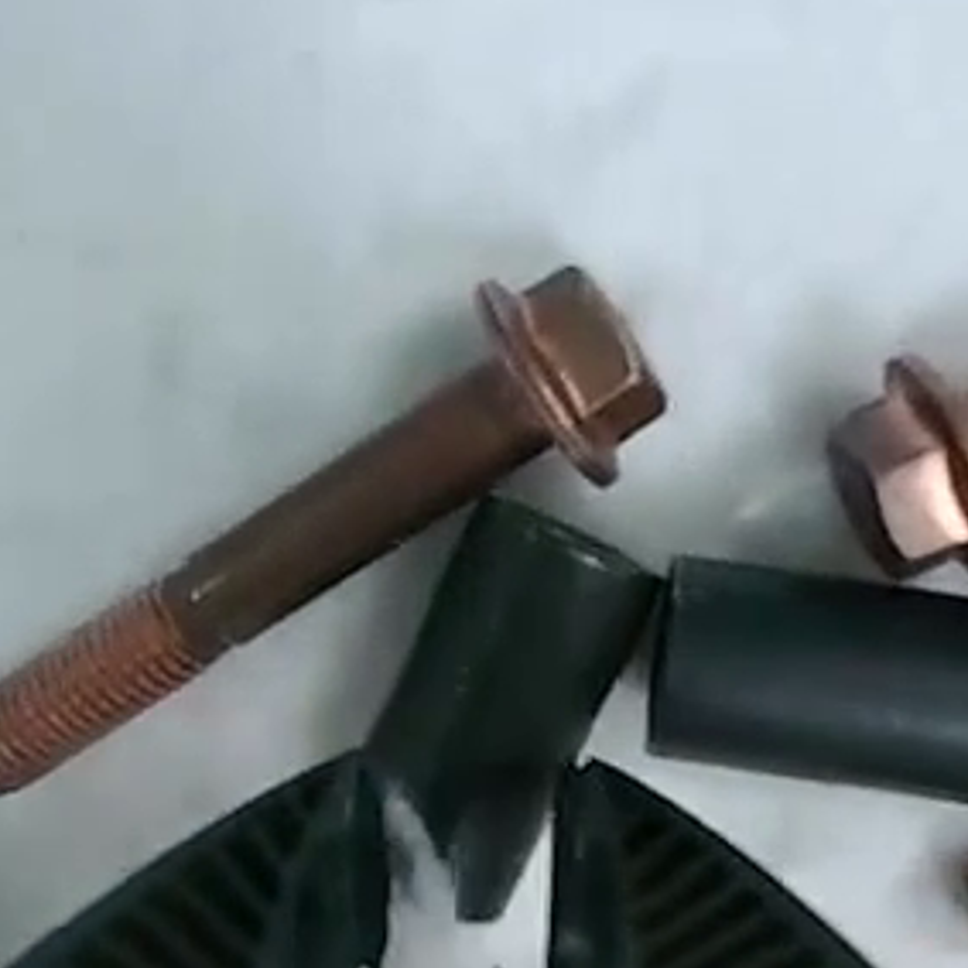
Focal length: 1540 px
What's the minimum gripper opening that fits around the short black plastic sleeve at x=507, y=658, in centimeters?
Just about 1.6 centimeters.
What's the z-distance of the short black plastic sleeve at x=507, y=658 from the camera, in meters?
Approximately 0.126 meters.
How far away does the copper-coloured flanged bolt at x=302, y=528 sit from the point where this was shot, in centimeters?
Somewhere near 13.0 centimeters.
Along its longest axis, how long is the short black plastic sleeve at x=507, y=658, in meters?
around 0.029 meters
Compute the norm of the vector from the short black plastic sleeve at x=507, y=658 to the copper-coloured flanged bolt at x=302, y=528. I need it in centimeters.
I get 2.1 centimeters.
